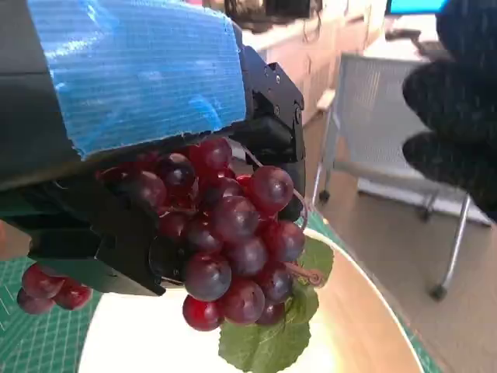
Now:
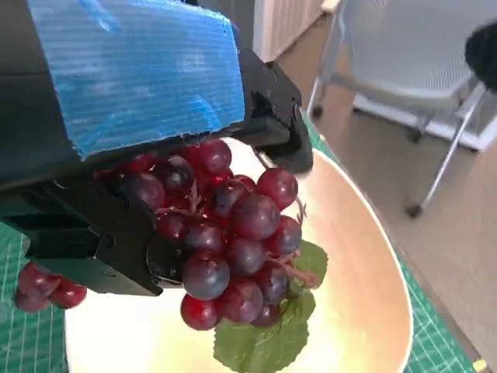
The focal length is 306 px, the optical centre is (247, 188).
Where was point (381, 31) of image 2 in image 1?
[372, 122]
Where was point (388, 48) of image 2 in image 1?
[381, 136]
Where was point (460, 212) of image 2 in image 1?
[488, 292]
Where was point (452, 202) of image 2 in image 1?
[476, 281]
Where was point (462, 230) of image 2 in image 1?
[495, 312]
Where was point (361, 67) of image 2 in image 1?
[359, 154]
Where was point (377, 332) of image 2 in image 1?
out of view
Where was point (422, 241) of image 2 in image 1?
[452, 326]
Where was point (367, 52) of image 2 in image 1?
[362, 140]
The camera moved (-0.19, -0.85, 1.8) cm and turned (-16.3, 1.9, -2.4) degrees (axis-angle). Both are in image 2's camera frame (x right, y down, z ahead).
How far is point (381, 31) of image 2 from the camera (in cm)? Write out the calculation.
In image 1: (372, 122)
Lens distortion: small
With the camera's turn undone = (372, 122) rotated by (16.3, -1.9, 2.4) degrees = (378, 30)
Shift in x = 378 - 381 = -3 px, too small to triangulate
Depth ≈ 88.1 cm
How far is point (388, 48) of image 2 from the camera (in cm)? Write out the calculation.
In image 1: (381, 136)
Lens distortion: small
With the camera's turn undone = (381, 136) rotated by (16.3, -1.9, 2.4) degrees = (385, 47)
Shift in x = 385 - 388 = -3 px, too small to triangulate
Depth ≈ 90.9 cm
